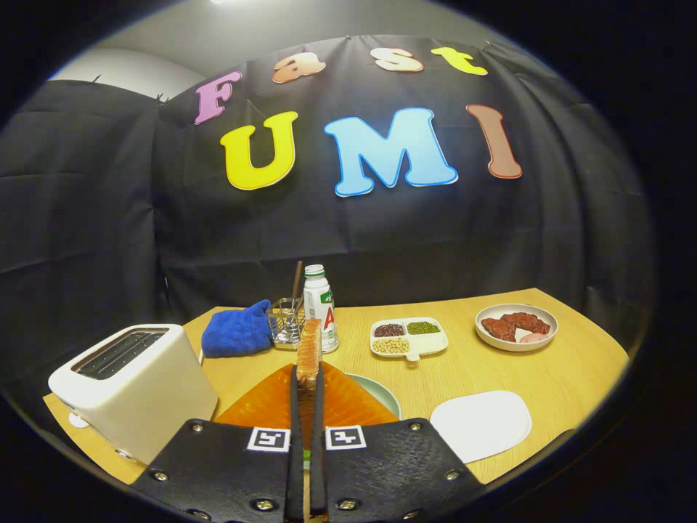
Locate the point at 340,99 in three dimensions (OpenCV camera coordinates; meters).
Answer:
(0.002, -0.626, 0.624)

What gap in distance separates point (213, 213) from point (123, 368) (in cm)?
78.4

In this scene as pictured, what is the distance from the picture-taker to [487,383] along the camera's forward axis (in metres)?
0.283

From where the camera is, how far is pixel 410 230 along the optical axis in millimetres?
656

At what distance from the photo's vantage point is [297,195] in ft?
2.321

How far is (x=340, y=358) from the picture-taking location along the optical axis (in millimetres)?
440

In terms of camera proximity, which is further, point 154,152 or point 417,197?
point 154,152

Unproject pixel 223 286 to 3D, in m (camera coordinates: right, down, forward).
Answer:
(-0.475, 0.108, 0.814)

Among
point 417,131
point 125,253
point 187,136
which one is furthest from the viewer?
point 187,136

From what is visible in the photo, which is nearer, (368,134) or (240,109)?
(368,134)

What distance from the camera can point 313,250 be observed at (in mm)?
721

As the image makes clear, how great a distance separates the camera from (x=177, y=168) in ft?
2.512

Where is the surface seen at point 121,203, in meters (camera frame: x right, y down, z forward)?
(-0.938, -0.306, 0.629)

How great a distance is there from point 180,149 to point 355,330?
3.616ft

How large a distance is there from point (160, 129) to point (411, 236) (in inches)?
52.09

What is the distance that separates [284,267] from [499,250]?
0.688m

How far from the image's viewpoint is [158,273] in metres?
0.854

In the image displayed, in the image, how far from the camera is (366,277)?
0.707 metres

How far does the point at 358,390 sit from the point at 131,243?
1111 millimetres

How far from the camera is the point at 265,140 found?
69.8 centimetres

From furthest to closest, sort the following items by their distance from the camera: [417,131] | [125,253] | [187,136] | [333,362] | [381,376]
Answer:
[187,136] → [125,253] → [417,131] → [333,362] → [381,376]

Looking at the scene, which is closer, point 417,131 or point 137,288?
point 417,131

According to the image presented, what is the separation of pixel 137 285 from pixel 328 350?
0.905 m
